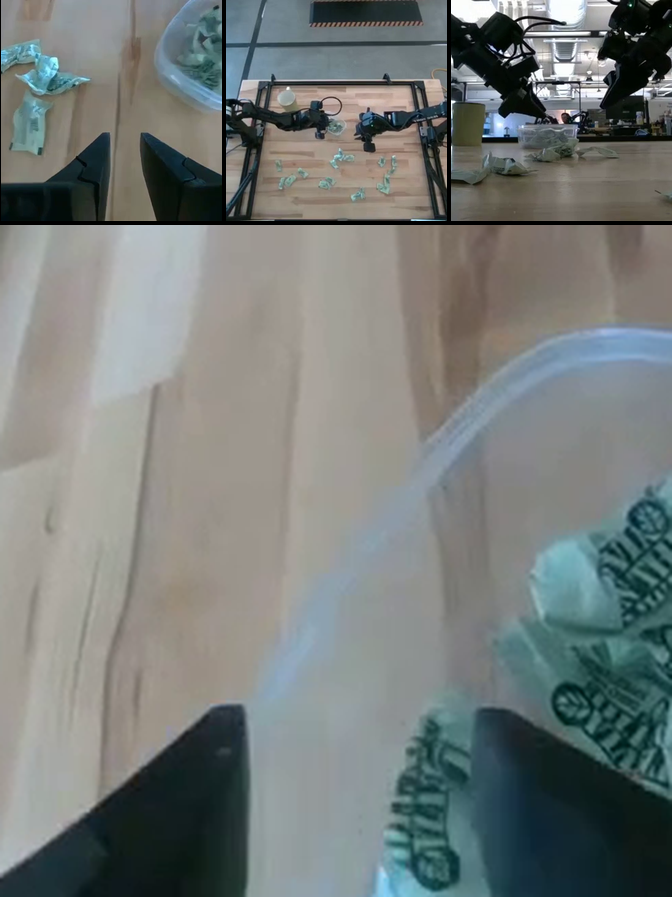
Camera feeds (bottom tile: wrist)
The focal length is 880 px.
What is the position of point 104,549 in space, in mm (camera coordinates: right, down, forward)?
(-71, -3, 267)

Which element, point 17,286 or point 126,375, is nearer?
point 126,375

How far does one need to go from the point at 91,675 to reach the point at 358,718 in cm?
8.8

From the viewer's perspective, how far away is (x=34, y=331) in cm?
33.9

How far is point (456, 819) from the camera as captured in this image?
0.474ft

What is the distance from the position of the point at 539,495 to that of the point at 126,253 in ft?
0.67

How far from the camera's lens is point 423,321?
24.1 cm

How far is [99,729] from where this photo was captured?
23.6 cm

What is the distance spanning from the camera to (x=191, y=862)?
0.07 m

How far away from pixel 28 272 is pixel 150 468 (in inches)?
5.72

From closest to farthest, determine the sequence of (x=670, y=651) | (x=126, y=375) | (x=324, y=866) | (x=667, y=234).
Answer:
(x=670, y=651), (x=324, y=866), (x=667, y=234), (x=126, y=375)

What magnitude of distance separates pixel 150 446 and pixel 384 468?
8.7 centimetres

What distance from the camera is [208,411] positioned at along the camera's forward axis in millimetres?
270

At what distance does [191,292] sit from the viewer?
299 millimetres

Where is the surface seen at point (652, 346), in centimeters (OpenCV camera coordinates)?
(7.0, -4.8, 20.4)

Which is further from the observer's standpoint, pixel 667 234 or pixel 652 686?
pixel 667 234

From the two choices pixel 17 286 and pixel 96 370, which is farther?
pixel 17 286

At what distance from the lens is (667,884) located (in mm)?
65

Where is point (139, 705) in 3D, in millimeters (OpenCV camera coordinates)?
(-53, 39, 233)

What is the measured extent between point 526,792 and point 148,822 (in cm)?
3.7

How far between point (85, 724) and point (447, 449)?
0.12m

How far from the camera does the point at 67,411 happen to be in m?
0.31

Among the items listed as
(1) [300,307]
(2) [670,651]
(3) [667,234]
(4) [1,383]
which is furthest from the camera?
(4) [1,383]
